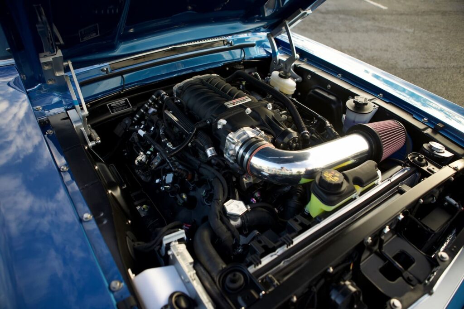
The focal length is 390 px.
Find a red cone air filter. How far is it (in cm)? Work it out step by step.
Position in the image: (382, 137)
Edges: (348, 130), (405, 142)
Size in pixels = √((405 − 348)² + (142 − 130)²) = 58 px
Actual size ≈ 17.4 cm
Depth = focal length × actual size / size in pixels = 390 × 17.4 / 58 = 117.0 cm
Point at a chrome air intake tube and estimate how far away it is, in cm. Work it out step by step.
Position in the image: (309, 157)
Edges: (229, 160), (403, 143)
Size in pixels = √((403 − 229)² + (160 − 143)²) = 175 px
Actual size ≈ 47.1 cm
Depth = focal length × actual size / size in pixels = 390 × 47.1 / 175 = 105.0 cm
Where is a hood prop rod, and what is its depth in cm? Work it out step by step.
Position in the image: (80, 113)
Edges: (66, 62), (90, 147)
Size in pixels = √((90 − 66)² + (147 − 62)²) = 88 px
Actual size ≈ 25.3 cm
Depth = focal length × actual size / size in pixels = 390 × 25.3 / 88 = 112.1 cm
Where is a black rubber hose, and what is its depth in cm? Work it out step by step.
Position in the image: (279, 98)
Edges: (236, 71), (309, 132)
Size in pixels = √((309 − 236)² + (132 − 71)²) = 95 px
Actual size ≈ 30.4 cm
Depth = focal length × actual size / size in pixels = 390 × 30.4 / 95 = 124.8 cm
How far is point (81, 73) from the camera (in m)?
1.26
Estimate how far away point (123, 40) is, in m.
1.28
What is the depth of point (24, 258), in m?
0.81
